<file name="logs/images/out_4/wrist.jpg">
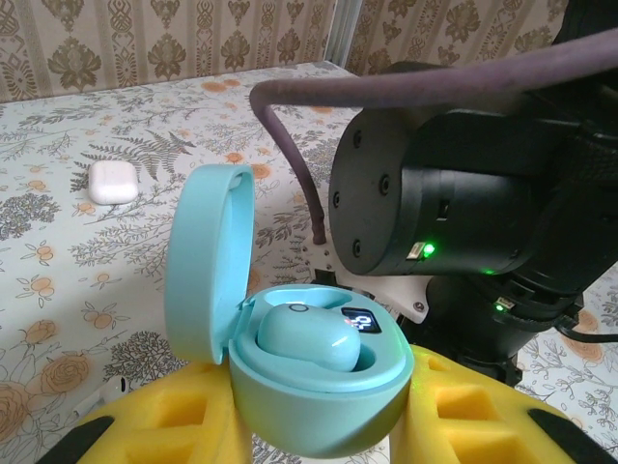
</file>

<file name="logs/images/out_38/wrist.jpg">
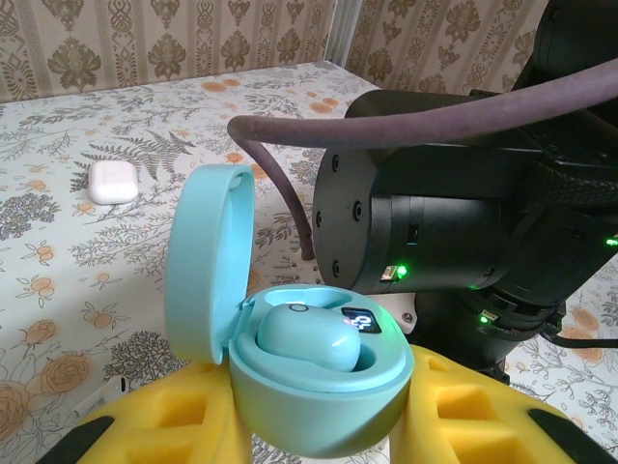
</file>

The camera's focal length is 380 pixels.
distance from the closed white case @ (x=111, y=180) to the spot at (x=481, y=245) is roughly 35.3 centimetres
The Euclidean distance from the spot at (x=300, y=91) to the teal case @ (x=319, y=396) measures 68.7 centimetres.
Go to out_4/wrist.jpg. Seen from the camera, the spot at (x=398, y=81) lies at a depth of 8.1 centimetres.
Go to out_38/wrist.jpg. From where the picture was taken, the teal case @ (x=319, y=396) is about 6.3 centimetres away.
